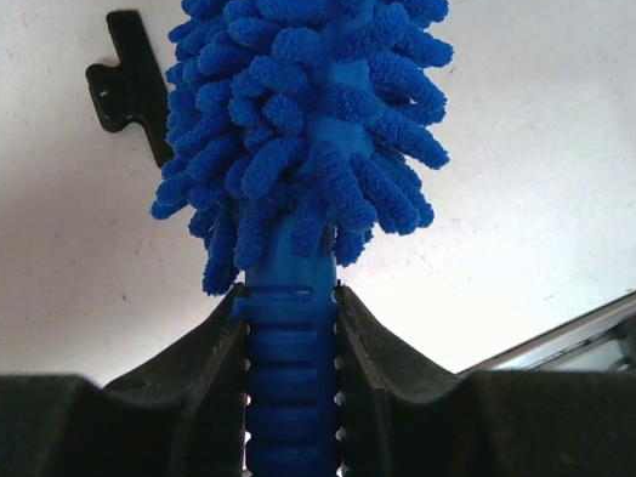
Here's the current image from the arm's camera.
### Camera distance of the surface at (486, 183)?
The surface at (486, 183) sits about 32.4 centimeters away.

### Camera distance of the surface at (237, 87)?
The surface at (237, 87) sits about 11.6 centimeters away.

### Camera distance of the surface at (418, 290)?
The surface at (418, 290) sits about 31.2 centimeters away.

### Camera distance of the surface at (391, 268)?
The surface at (391, 268) sits about 30.9 centimeters away.

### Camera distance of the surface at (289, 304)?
The surface at (289, 304) sits about 11.8 centimeters away.

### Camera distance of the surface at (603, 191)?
The surface at (603, 191) sits about 33.9 centimeters away.

